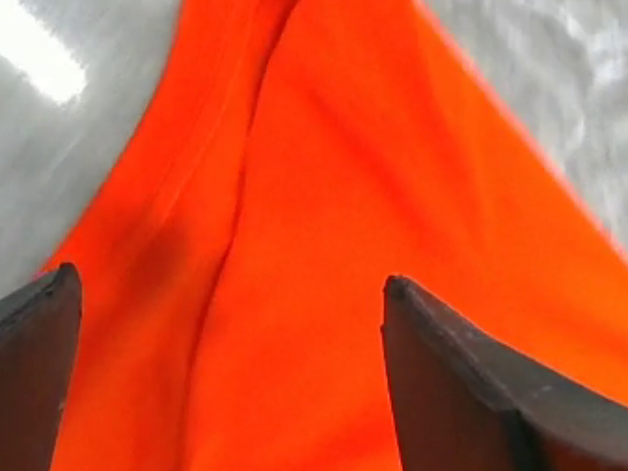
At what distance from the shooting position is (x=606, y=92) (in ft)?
1.184

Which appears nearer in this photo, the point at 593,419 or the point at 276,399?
the point at 593,419

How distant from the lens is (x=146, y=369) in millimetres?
282

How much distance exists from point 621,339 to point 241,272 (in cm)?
21.3

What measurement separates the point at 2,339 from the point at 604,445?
0.079 m

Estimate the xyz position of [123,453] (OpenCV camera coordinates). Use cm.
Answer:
(-7.5, 8.6, 28.6)

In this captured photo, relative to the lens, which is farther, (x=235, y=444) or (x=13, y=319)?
(x=235, y=444)

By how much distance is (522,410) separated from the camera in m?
0.084

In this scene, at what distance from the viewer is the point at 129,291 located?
0.274 m

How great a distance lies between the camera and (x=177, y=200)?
276mm

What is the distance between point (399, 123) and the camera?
30.4cm

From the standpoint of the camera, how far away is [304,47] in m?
0.285

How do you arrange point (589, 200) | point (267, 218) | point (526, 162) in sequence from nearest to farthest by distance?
point (267, 218)
point (526, 162)
point (589, 200)

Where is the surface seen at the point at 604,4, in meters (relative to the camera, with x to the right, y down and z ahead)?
(0.137, -0.110, 0.350)

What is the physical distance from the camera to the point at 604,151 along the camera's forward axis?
367 mm

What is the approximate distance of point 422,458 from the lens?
117 millimetres

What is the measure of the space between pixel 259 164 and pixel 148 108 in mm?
49

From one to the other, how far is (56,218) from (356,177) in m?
0.121

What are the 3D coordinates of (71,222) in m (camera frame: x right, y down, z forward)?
(-0.091, -0.005, 0.267)

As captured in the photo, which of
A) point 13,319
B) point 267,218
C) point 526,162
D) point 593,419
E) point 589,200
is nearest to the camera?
point 593,419

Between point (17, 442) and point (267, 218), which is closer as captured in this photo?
point (17, 442)

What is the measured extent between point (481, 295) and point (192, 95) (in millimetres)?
162

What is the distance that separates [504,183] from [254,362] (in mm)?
140
